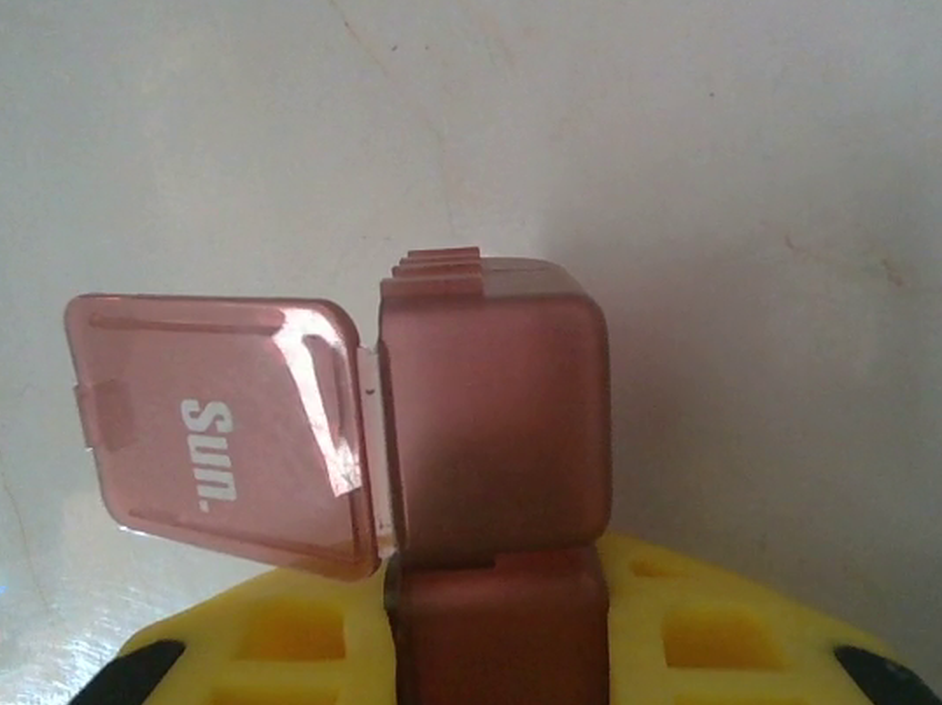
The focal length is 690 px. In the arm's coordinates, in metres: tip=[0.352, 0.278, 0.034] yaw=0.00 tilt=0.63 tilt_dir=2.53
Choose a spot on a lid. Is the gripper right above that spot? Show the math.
Lid: at (219, 455)
Going straight down, the gripper lands at: (565, 518)
Offset right in the image ≈ -0.017 m
Offset up in the image ≈ 0.021 m
Image right, in the arm's axes = (cos(yaw), sin(yaw)) = (cos(0.00), sin(0.00)) = (1.000, 0.000)
Image up, in the arm's axes = (-sin(yaw), cos(yaw)) = (0.000, 1.000)
Move = offset right × image right + offset up × image up = -0.017 × (1.000, 0.000) + 0.021 × (0.000, 1.000) = (-0.017, 0.021) m
Target = tip + move = (0.352, 0.278) + (-0.017, 0.021) = (0.335, 0.299) m
Length of the move = √((-0.017)² + 0.021²) = 0.027 m
Lined up (within 0.02 m)? 0.027 ≥ 0.02, so no
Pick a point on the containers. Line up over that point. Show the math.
Containers: at (492, 425)
Going straight down, the gripper lands at: (565, 518)
Offset right in the image ≈ 0.012 m, ignoring height (the point only appears left of the landing spot because of the viewpoint)
Offset up in the image ≈ 0.026 m
Image right, in the arm's axes = (cos(yaw), sin(yaw)) = (cos(0.00), sin(0.00)) = (1.000, 0.000)
Image up, in the arm's axes = (-sin(yaw), cos(yaw)) = (0.000, 1.000)
Move = offset right × image right + offset up × image up = 0.012 × (1.000, 0.000) + 0.026 × (0.000, 1.000) = (0.012, 0.026) m
Target = tip + move = (0.352, 0.278) + (0.012, 0.026) = (0.364, 0.304) m
Length of the move = √(0.012² + 0.026²) = 0.029 m
Lined up before the move (within 0.02 m)? 0.029 ≥ 0.02, so no
